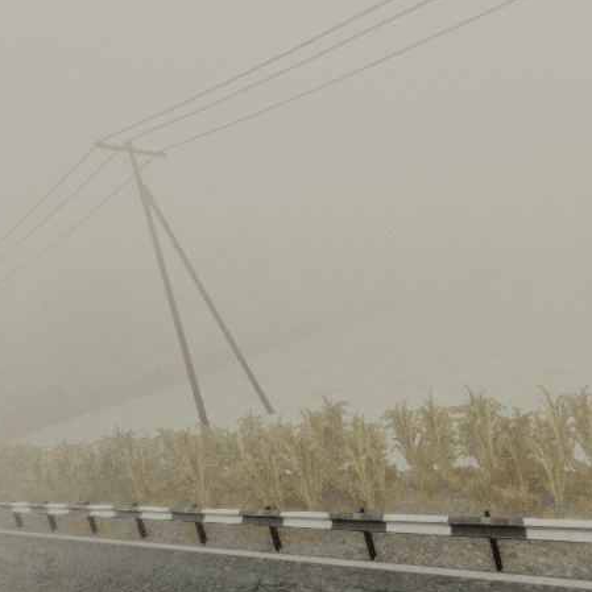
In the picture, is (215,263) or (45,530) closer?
(45,530)

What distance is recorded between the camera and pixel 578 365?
637 inches

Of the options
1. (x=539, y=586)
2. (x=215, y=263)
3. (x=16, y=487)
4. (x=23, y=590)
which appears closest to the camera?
(x=539, y=586)

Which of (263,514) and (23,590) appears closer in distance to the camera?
(263,514)

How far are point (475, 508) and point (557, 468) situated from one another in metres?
1.61

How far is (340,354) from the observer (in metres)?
34.2

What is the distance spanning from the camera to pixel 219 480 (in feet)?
39.2

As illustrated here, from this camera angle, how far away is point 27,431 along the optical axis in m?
33.6

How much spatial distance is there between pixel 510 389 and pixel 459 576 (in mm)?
11250

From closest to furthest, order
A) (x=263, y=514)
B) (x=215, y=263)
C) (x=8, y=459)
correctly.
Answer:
(x=263, y=514) < (x=8, y=459) < (x=215, y=263)

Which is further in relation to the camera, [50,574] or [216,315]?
[216,315]

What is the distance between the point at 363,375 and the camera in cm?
2470

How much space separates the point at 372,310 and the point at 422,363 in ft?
102

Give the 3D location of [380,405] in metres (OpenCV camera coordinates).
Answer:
(3.63, 4.80, 17.74)

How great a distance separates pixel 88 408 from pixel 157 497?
28438mm
